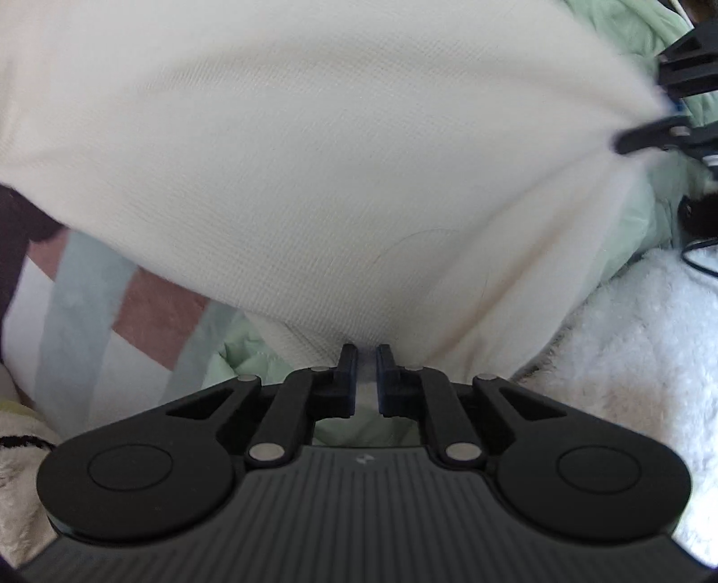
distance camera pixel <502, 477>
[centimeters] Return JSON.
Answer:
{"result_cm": 5.3}
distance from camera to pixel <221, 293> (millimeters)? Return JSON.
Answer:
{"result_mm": 139}
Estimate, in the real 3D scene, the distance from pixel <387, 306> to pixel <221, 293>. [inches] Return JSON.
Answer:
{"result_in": 2.9}
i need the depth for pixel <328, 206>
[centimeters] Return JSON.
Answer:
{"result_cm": 13.5}
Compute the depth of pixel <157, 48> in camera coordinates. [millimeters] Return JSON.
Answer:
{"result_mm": 119}
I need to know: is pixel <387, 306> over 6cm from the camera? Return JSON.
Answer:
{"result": true}
